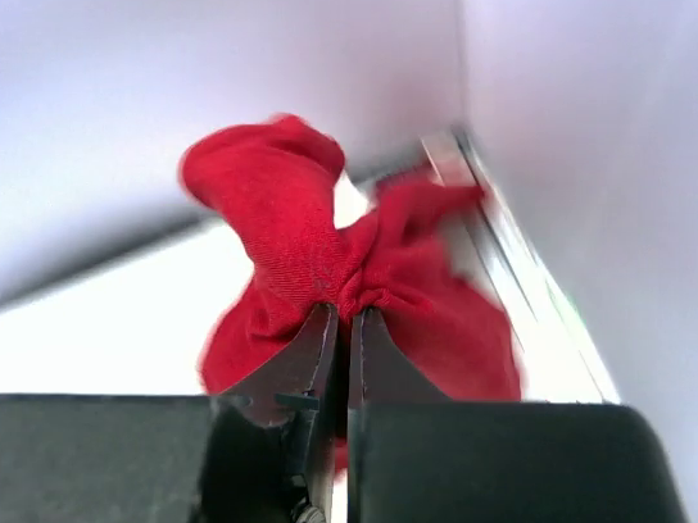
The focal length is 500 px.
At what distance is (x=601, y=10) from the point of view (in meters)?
0.295

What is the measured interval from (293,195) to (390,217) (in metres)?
0.032

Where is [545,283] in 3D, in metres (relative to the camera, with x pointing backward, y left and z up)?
(-0.616, -0.246, -0.028)

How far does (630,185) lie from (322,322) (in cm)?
30.6

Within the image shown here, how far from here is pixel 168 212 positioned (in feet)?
2.282

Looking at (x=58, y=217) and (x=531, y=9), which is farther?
(x=58, y=217)

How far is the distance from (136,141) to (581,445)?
0.614 m

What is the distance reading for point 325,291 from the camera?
0.140 metres

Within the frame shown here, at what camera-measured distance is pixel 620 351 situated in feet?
1.572

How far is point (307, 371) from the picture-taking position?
90 mm

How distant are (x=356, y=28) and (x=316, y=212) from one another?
414 mm

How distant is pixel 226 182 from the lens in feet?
0.513

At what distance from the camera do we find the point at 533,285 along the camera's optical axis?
0.621 m

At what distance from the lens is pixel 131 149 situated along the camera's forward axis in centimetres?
58.1

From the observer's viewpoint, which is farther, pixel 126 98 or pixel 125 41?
pixel 126 98

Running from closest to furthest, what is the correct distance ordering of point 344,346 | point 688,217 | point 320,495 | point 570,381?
point 320,495 → point 344,346 → point 688,217 → point 570,381

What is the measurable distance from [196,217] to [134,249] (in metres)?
0.112

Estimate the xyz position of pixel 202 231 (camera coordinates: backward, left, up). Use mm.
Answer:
(-752, 217, 45)

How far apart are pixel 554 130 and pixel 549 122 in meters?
0.010

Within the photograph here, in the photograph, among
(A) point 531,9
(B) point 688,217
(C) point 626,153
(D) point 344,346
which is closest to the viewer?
(D) point 344,346

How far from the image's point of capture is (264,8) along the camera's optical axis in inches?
18.15

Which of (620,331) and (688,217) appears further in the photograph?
(620,331)

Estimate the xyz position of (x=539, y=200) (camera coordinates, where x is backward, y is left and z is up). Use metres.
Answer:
(-0.539, -0.208, 0.067)
